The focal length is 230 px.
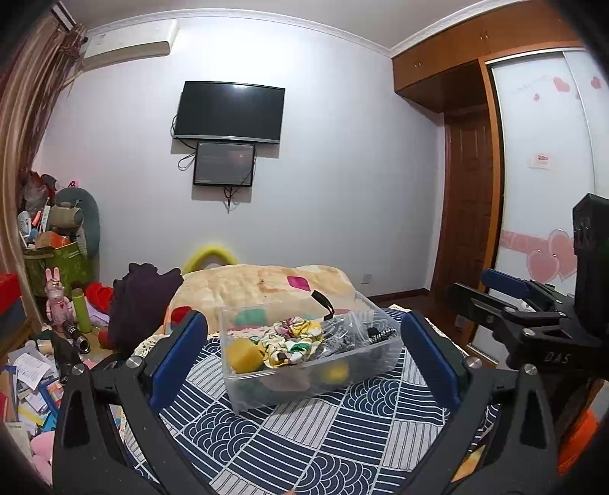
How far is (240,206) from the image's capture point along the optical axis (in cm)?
154.6

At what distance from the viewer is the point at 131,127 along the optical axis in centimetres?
113.8

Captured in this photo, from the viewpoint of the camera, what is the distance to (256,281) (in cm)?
84.3

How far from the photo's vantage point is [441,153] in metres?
2.041

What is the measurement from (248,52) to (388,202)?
1733mm

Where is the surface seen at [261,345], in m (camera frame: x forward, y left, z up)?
(0.265, 0.053, -0.122)

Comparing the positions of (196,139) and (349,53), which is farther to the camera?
(349,53)

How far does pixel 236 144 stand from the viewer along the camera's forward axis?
54.26 inches

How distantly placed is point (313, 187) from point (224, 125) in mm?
783

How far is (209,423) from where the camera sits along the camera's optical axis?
0.681ft

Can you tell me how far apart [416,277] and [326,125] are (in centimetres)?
176.5

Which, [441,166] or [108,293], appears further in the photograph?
[441,166]

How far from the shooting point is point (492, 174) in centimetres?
149.9

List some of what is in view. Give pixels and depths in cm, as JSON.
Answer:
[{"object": "dark garment", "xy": [140, 297], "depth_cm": 61.0}, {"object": "TV", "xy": [230, 112], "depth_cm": 131.4}, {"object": "beige blanket", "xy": [263, 286], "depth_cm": 82.1}, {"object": "blue-and-white patterned cloth", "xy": [304, 437], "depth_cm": 20.3}, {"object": "wooden door", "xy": [464, 205], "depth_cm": 184.9}, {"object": "floral scrunchie", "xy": [290, 338], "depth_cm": 27.4}]

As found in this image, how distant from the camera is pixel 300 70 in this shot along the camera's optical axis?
4.762ft

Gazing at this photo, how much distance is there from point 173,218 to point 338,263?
1.318m

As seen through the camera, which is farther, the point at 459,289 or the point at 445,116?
the point at 445,116

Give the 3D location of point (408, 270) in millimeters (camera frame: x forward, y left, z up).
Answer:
(2227, -1063, -250)
